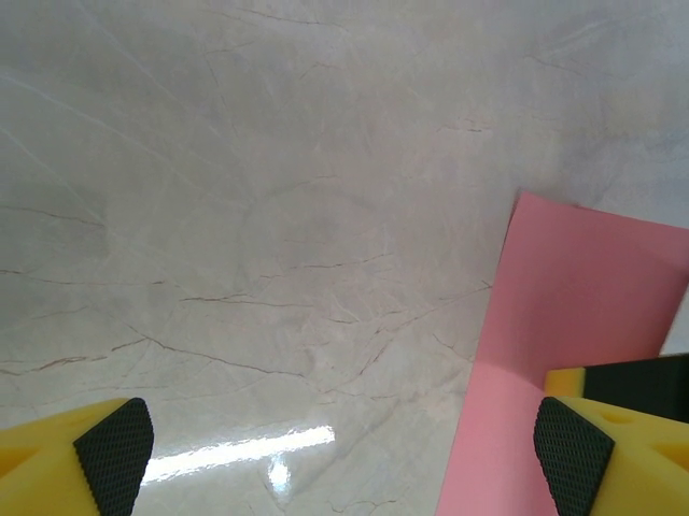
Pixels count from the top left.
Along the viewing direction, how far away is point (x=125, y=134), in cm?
12.3

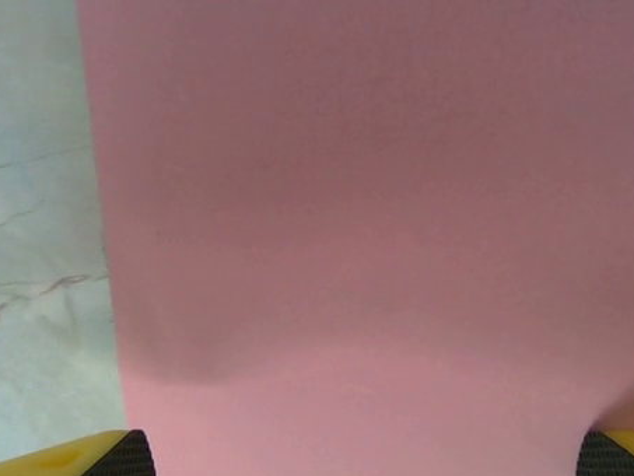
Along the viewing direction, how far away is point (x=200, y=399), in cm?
10.5

